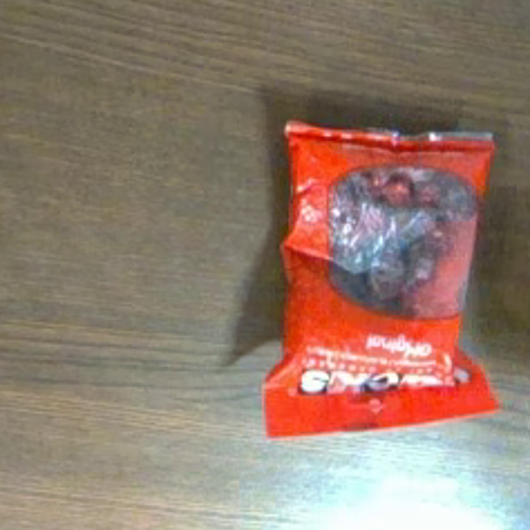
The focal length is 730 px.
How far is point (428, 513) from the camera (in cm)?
41.1
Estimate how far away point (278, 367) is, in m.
0.376
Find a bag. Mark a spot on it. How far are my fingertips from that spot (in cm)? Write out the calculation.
Where the fingertips would meet: at (201, 417), depth ≈ 9.5 cm
Bag: at (374, 372), depth ≈ 36.5 cm
Forward = object depth − fingertip depth = 36.5 − 9.5 = 27.0 cm
Right of the fingertips ≈ 8.4 cm
Down from the fingertips ≈ 7.3 cm
Distance = √(forward² + right² + down²) = √(27.0² + 8.4² + 7.3²) = 29.2 cm
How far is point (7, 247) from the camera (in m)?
0.382
